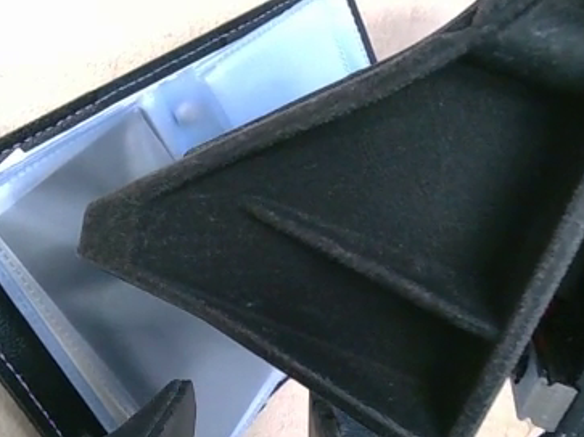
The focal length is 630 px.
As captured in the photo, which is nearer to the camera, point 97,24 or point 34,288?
point 34,288

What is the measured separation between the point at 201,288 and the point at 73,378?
0.182ft

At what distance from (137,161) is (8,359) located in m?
0.056

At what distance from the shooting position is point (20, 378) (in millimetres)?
139

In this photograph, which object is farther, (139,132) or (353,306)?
(139,132)

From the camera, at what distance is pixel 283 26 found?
19.9 cm

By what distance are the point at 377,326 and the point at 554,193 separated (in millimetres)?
34

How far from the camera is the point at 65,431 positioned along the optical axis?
145 mm

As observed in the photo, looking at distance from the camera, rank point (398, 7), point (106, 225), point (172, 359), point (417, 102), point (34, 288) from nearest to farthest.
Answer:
1. point (417, 102)
2. point (106, 225)
3. point (34, 288)
4. point (172, 359)
5. point (398, 7)

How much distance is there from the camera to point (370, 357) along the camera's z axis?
0.336 feet

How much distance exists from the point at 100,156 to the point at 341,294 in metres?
0.078

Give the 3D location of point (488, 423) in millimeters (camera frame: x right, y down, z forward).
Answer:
(91, 95, 283)

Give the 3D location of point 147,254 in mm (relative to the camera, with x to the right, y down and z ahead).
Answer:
(-26, 7, 113)

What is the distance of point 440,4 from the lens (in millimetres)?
260

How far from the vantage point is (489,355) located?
0.091 m

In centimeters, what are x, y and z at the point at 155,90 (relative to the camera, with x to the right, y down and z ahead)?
(-3.5, -3.2, 16.5)

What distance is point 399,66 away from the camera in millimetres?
90

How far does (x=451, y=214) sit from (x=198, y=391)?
0.328ft

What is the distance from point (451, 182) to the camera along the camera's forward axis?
0.094 meters

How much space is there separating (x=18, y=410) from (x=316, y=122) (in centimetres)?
10.3

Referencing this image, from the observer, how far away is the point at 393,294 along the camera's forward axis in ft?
0.326

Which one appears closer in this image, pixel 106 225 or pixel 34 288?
pixel 106 225

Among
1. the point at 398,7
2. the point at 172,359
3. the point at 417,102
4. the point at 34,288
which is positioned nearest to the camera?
the point at 417,102
